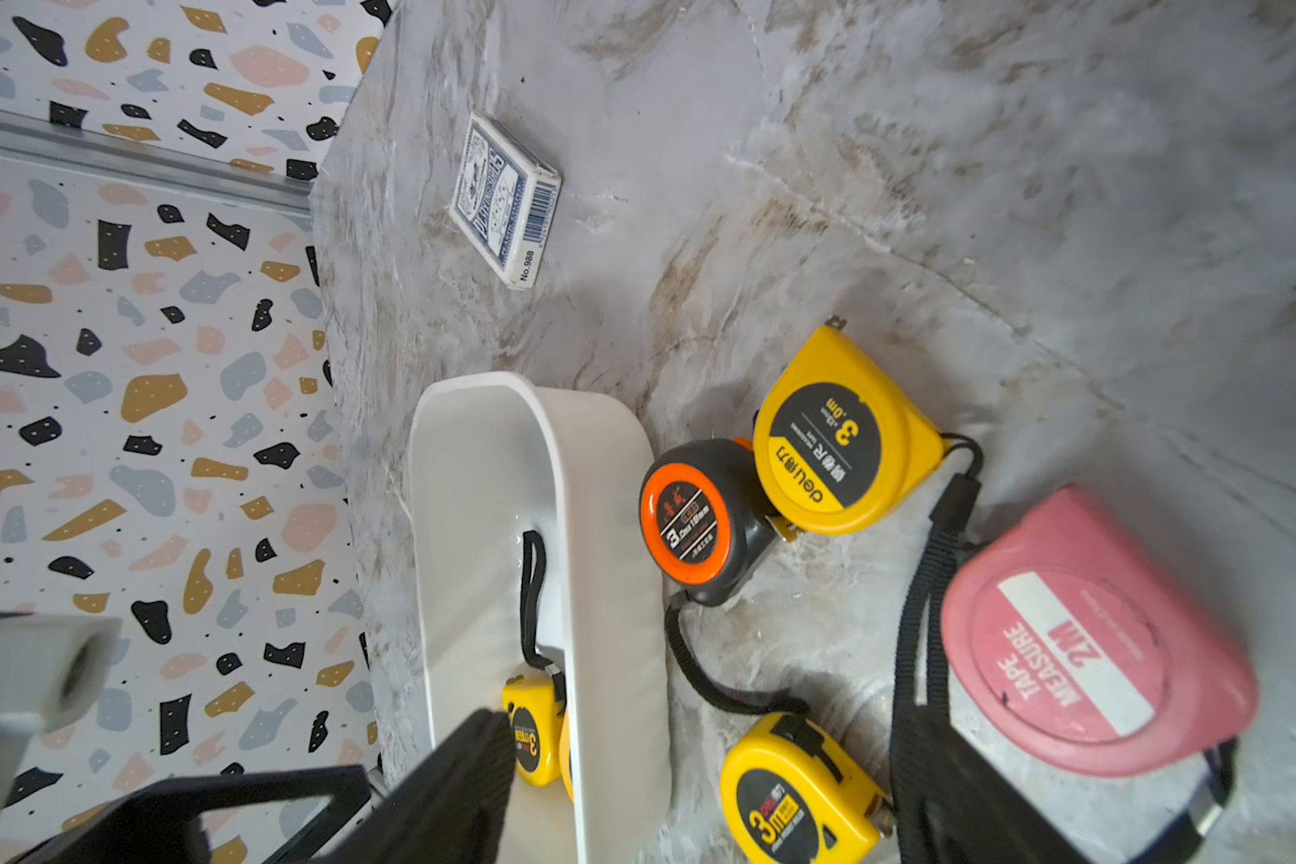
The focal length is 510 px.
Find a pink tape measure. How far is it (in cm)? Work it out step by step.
Pixel: (1090, 658)
Edge pixels: (1009, 738), (1173, 579)
Span in pixels = √((1173 - 1009)² + (738 - 579)²) = 228 px
Physical span ≈ 5.6 cm
Distance = focal length · physical span / span in pixels = 510 · 5.6 / 228 = 12.5 cm
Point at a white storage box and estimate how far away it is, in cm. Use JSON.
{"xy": [521, 456], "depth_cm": 33.7}
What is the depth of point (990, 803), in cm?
6.9
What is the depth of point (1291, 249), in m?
0.113
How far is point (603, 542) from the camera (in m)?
0.213
